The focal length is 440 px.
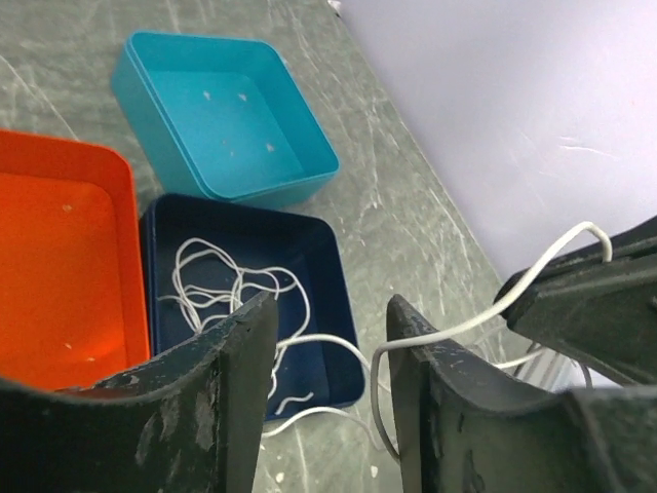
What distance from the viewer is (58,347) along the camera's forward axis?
1.045 feet

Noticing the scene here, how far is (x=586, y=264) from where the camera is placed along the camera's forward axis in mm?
113

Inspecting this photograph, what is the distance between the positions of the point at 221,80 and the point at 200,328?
0.307 metres

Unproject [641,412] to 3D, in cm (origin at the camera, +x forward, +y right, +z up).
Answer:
(3.2, 2.3, -1.2)

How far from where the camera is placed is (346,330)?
422 millimetres

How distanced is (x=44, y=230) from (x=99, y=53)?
20.7 centimetres

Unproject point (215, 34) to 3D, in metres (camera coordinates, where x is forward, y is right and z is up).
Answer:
(0.568, -0.143, 0.269)

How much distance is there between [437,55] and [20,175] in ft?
2.125

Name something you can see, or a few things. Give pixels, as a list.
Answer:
- white strand [471,323]

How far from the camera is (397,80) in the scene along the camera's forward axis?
2.676 feet

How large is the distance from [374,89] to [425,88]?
101 mm

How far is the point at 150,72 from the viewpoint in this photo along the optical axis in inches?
18.60

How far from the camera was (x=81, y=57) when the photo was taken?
0.435 metres

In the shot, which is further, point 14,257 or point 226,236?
point 226,236

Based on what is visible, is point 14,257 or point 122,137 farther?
point 122,137

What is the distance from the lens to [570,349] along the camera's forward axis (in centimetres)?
11.7

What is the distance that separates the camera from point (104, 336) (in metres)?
0.339

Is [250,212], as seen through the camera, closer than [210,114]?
Yes
